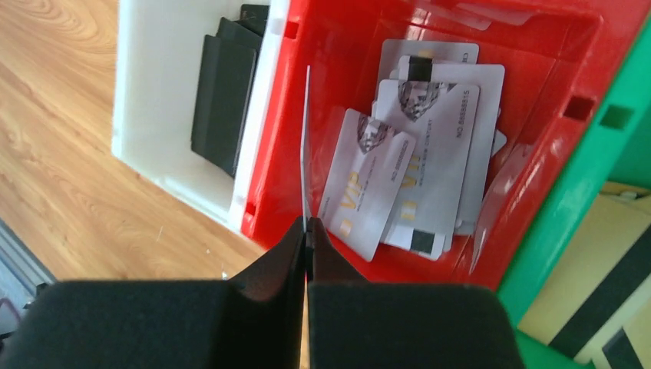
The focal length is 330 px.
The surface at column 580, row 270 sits 16.5 cm from the camera.
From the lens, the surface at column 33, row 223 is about 49.1 cm away.
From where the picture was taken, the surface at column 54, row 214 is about 45.4 cm away.
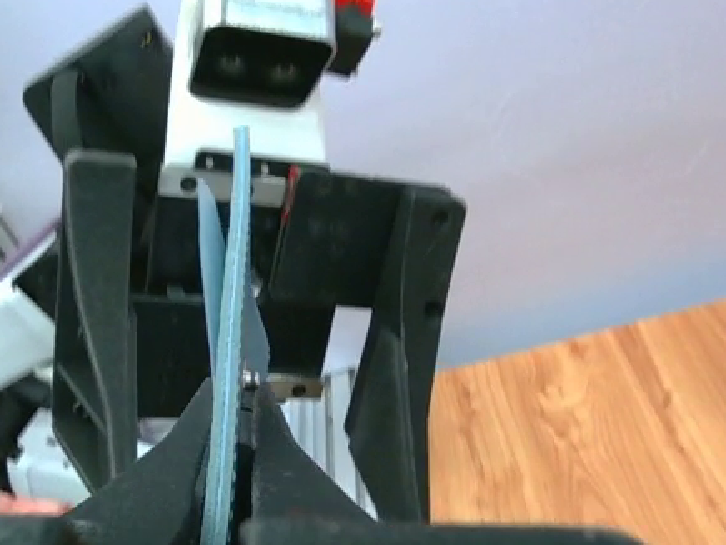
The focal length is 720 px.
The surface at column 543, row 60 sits 65.6 cm from the camera.
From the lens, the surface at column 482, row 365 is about 78.3 cm away.
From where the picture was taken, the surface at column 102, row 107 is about 27.5 cm away.
